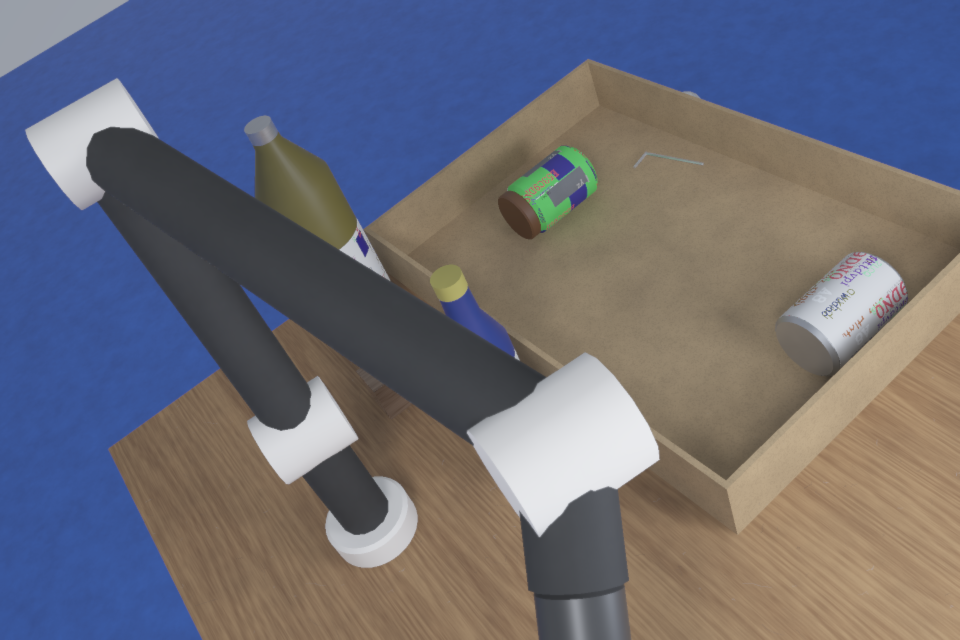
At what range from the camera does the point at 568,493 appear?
45.6cm

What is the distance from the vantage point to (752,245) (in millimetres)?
1064

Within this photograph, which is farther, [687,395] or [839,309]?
[687,395]

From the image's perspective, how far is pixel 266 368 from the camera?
2.559 ft

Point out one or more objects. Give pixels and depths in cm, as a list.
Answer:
- can [841,313]: 87.4 cm

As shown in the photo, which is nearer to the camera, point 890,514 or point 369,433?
point 890,514

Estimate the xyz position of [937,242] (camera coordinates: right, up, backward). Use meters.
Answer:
(0.478, 0.081, -0.983)

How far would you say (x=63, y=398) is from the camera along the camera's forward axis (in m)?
2.797

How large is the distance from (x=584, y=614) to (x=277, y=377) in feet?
1.345

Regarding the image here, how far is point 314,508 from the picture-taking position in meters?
1.009

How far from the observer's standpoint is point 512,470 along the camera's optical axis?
450mm

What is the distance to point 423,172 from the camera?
3.003 m

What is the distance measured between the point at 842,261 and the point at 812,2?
2.352 m

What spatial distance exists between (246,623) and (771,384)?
0.572 meters

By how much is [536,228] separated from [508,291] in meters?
0.086

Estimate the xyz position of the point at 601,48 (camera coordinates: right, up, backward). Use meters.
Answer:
(0.409, 0.914, -3.167)

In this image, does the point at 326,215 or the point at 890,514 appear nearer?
the point at 890,514

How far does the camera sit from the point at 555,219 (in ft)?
3.824
